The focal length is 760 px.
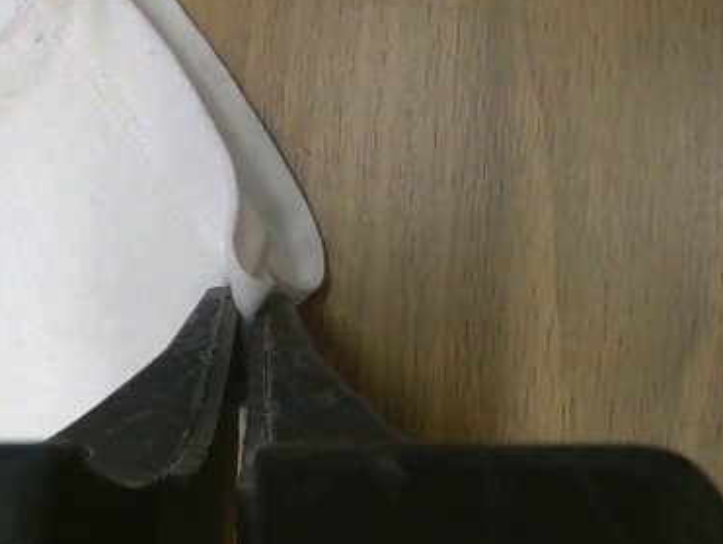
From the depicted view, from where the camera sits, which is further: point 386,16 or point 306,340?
point 386,16

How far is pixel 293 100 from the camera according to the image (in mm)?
154

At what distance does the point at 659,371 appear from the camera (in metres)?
0.140

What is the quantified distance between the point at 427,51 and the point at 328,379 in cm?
7.7

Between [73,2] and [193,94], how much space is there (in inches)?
1.55

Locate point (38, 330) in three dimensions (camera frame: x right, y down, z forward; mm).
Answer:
(-71, 13, 163)

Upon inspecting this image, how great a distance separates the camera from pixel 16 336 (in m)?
0.164

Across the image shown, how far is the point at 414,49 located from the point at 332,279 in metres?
0.048

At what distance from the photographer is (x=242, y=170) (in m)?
0.153

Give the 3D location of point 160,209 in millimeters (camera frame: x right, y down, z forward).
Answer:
(-42, -13, 157)

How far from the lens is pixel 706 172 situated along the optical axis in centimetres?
13.8

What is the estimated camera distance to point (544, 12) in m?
0.144

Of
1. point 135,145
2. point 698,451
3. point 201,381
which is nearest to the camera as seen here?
point 201,381

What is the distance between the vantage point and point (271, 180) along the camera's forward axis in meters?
0.153

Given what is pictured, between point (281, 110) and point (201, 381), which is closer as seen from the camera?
point (201, 381)

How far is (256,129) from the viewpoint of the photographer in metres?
0.154

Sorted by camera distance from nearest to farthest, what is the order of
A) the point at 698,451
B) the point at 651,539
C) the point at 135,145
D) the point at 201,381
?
the point at 651,539 < the point at 201,381 < the point at 698,451 < the point at 135,145

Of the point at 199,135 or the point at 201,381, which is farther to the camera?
the point at 199,135

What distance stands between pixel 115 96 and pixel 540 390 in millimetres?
105

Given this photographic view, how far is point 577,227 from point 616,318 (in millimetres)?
18

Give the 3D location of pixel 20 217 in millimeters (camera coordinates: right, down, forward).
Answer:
(-77, -12, 165)

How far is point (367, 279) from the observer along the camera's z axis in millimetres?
150

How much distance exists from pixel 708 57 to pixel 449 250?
5.7cm
